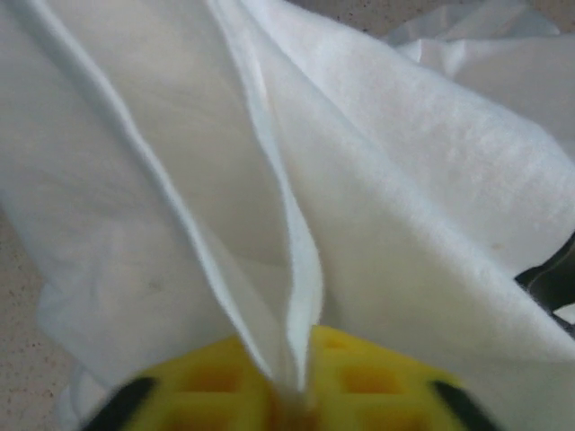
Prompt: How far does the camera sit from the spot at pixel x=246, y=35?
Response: 8 centimeters.

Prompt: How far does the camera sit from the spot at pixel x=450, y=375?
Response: 7 centimeters.

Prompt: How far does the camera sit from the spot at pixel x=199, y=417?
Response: 6 centimeters.

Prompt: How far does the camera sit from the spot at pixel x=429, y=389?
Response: 6 centimeters.

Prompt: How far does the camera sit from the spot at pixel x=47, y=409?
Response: 23 centimeters.

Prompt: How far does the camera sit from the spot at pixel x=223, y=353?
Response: 7 centimeters.

